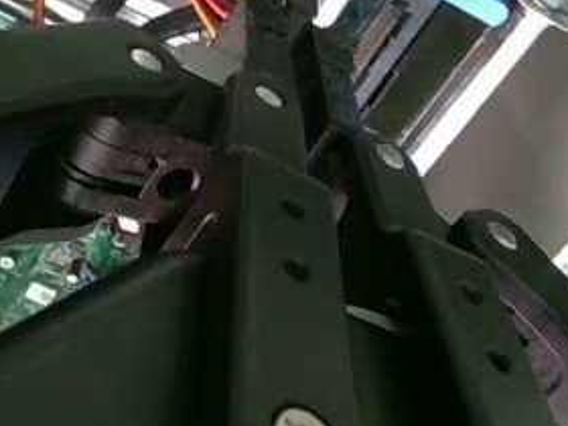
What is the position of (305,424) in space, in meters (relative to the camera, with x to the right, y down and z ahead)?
(0.002, 0.017, 0.068)

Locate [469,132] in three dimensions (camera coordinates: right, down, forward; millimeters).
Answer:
(69, -31, 309)

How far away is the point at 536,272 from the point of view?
11.6 centimetres

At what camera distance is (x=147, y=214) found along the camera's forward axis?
113 mm

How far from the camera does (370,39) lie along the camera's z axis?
18.3 cm

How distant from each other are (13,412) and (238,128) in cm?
5.3

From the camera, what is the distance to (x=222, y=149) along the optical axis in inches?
4.03

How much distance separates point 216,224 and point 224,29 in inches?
2.62

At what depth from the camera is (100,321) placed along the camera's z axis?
0.248 ft

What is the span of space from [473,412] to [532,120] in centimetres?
20.7

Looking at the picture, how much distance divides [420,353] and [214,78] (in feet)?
0.171

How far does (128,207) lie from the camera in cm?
11.1

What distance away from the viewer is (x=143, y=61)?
109 millimetres

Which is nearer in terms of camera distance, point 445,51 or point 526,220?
point 445,51

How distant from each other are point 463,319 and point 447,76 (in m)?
0.106

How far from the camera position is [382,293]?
0.345 feet

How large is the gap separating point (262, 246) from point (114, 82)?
3.2 centimetres

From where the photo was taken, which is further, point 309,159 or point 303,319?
point 309,159

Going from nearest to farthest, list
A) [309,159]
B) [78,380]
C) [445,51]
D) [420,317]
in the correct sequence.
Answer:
[78,380], [420,317], [309,159], [445,51]

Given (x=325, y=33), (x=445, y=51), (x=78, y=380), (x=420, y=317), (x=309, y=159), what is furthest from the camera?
(x=445, y=51)

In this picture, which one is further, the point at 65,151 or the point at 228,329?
the point at 65,151

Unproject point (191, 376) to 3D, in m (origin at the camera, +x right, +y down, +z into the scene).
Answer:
(-0.009, 0.015, 0.076)

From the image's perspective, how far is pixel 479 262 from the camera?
0.104 m
